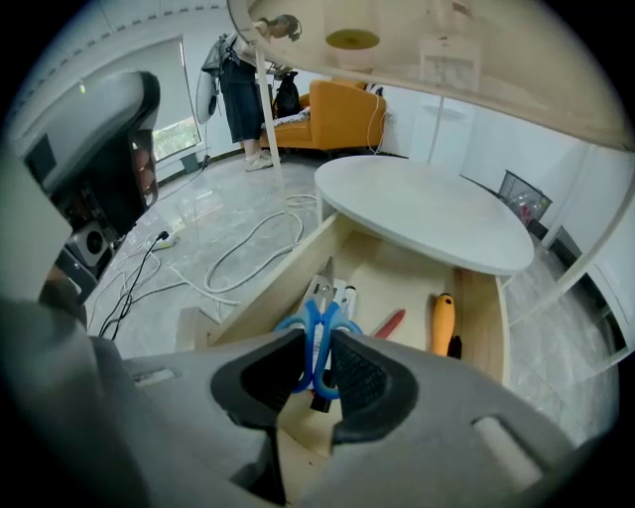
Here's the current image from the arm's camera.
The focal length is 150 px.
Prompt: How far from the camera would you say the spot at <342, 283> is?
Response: 20 centimetres.

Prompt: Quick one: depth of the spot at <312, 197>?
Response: 63 centimetres.

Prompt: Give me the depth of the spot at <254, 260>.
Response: 38 centimetres.

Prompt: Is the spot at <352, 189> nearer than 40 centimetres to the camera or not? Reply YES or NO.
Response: YES.

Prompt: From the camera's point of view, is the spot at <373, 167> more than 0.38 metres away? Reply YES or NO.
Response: NO.

